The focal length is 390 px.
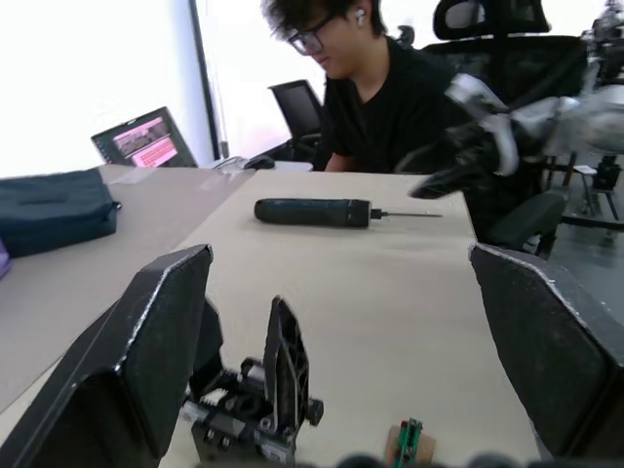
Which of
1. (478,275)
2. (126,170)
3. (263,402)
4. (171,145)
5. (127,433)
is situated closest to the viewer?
(127,433)

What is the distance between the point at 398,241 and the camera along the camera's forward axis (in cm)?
51.1

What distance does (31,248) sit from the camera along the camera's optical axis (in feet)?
1.67

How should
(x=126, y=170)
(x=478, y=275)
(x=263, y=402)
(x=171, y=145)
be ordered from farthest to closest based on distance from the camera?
(x=171, y=145), (x=126, y=170), (x=263, y=402), (x=478, y=275)

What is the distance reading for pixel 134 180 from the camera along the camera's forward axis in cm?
77.5

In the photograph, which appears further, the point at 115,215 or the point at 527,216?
the point at 527,216

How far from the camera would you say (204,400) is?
0.23 m

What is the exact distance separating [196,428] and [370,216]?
0.39 metres

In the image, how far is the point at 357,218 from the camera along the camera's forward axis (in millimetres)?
544

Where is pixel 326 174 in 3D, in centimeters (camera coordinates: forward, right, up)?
(80.3, 3.0, 11.7)

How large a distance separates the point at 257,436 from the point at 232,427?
0.049 ft

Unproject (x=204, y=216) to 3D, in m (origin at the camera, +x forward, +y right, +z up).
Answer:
(0.612, -0.171, 0.021)

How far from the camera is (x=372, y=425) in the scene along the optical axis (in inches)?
10.86

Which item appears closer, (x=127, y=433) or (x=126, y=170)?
(x=127, y=433)

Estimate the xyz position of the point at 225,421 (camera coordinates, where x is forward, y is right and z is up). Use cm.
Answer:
(21.1, -4.8, -10.7)

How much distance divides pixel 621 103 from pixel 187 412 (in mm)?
451

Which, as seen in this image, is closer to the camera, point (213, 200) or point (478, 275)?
point (478, 275)

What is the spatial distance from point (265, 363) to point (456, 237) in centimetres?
38.6

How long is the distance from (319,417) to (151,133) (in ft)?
3.47

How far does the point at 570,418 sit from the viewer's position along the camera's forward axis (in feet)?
0.21

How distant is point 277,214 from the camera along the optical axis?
56.9cm

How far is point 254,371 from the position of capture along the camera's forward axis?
0.798 feet

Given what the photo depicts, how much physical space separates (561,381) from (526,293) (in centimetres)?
1.7
